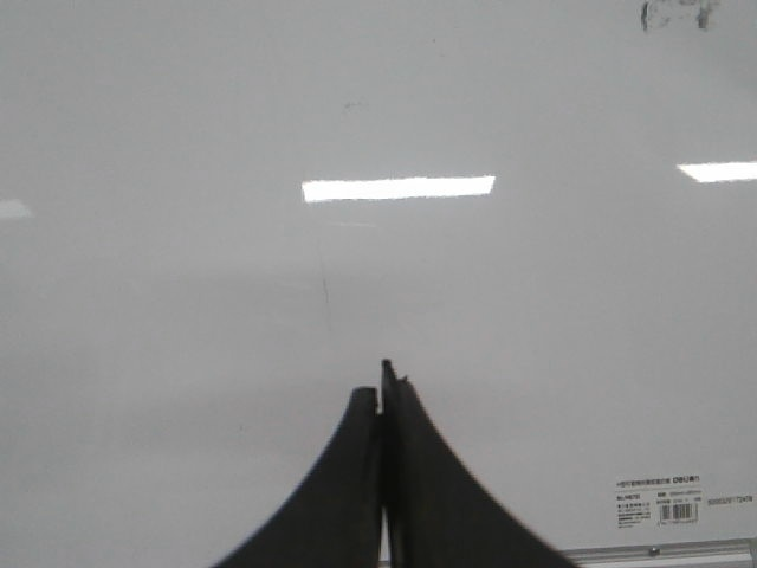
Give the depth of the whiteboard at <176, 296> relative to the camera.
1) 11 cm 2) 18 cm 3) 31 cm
3
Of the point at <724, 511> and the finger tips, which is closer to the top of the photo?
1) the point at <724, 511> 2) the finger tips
2
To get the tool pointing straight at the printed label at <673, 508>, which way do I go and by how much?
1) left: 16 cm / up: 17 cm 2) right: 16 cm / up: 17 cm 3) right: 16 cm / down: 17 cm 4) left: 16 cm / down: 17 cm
3
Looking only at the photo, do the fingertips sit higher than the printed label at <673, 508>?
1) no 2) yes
2
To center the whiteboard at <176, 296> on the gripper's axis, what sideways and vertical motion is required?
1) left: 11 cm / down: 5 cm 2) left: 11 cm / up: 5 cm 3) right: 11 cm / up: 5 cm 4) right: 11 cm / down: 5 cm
1
